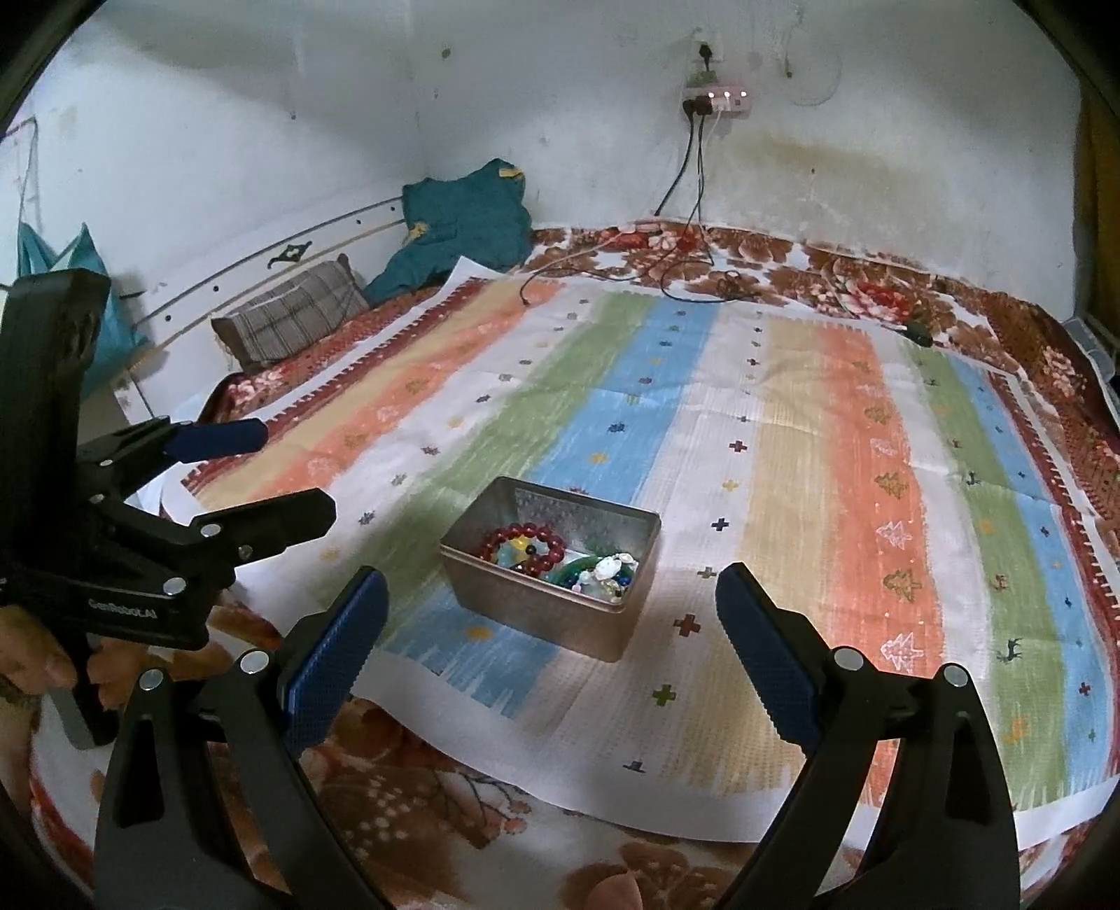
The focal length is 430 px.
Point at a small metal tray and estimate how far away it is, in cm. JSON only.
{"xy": [581, 624], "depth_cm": 26.2}
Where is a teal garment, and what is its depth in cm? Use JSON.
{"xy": [472, 216], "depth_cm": 107.0}
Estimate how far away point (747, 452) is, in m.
0.435
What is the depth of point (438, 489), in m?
0.436
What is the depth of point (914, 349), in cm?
59.0
